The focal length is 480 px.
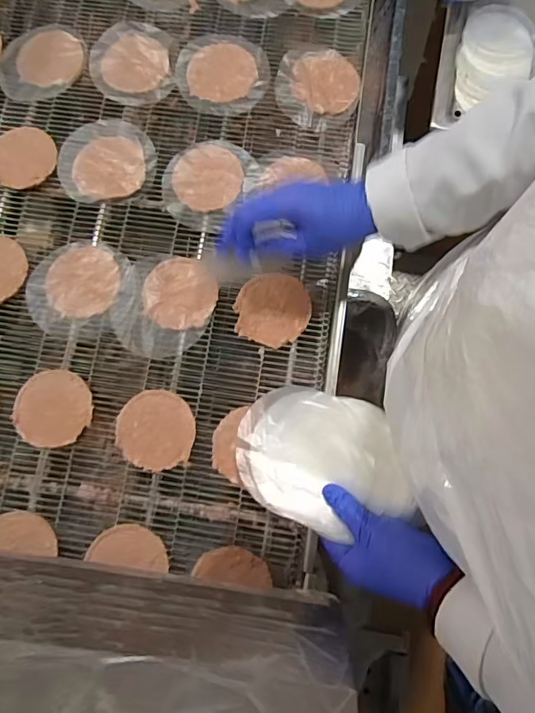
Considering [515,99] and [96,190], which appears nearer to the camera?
[515,99]

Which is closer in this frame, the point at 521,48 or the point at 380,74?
the point at 521,48

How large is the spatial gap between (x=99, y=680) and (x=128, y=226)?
44.7 cm

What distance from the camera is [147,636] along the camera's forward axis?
0.376 m

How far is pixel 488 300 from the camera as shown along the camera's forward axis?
19.5cm

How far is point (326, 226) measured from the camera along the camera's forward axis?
1.371ft

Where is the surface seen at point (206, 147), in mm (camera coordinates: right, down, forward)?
(-76, -268, 589)

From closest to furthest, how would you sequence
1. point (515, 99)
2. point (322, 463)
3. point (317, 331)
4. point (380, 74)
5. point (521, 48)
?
point (515, 99)
point (322, 463)
point (317, 331)
point (521, 48)
point (380, 74)

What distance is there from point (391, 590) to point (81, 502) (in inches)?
13.34

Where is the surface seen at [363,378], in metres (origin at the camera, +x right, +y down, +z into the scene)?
(0.176, 0.034, 0.862)

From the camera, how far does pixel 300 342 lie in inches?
21.79

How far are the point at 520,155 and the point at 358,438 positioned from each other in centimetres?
27.9

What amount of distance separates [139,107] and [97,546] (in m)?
0.526

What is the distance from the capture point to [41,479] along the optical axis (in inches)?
22.33

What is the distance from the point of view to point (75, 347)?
0.576 meters

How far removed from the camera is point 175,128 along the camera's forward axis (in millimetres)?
597

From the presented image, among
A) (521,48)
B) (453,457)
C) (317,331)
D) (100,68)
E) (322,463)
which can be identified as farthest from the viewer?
(521,48)

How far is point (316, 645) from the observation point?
1.273 feet

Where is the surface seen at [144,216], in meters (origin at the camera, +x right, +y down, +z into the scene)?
(-0.151, -0.177, 0.590)

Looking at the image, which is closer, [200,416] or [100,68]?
[200,416]

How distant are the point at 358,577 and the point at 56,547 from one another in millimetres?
316

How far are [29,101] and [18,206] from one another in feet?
0.474

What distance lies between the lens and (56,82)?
614mm
